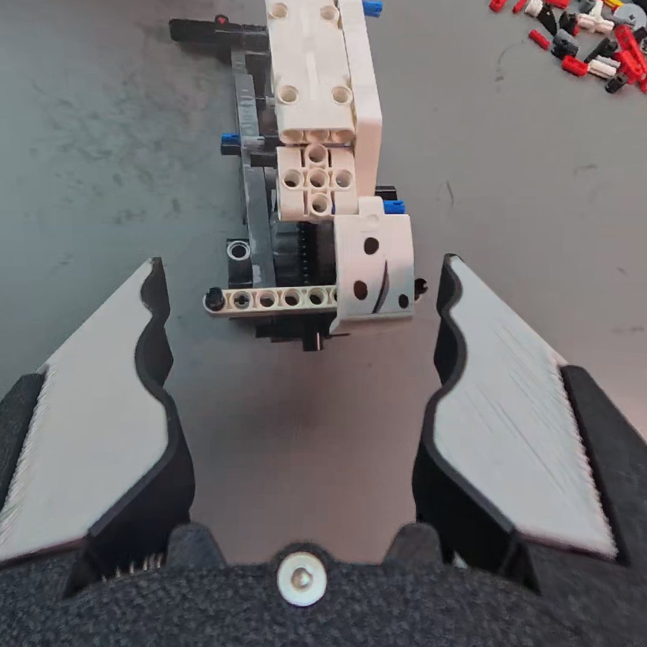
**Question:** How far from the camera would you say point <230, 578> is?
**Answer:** 5.3 cm

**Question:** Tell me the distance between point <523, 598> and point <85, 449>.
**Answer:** 6.6 cm

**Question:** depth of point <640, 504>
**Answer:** 6.7 cm

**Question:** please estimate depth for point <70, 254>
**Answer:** 18.7 cm

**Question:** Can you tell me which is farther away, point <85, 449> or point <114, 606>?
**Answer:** Point <85, 449>

